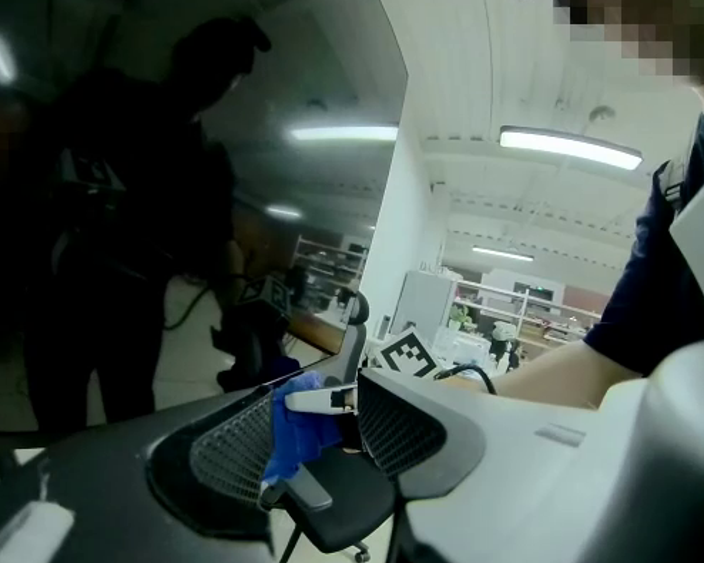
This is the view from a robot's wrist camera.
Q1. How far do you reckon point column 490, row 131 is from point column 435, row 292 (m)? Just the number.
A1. 1.72

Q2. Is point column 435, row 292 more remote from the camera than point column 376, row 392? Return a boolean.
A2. True

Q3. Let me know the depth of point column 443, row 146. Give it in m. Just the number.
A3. 2.00

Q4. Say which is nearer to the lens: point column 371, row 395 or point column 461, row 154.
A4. point column 371, row 395

